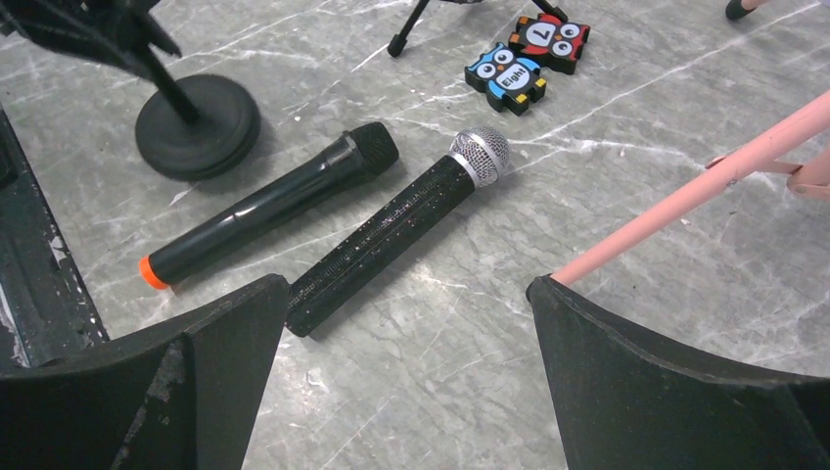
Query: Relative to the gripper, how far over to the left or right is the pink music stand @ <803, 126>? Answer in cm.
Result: 17.4 centimeters right.
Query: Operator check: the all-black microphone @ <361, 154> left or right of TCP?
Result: Left.
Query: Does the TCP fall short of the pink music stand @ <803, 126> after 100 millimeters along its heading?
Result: No.
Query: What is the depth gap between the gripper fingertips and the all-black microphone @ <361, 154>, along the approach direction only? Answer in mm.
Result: 197 millimeters.
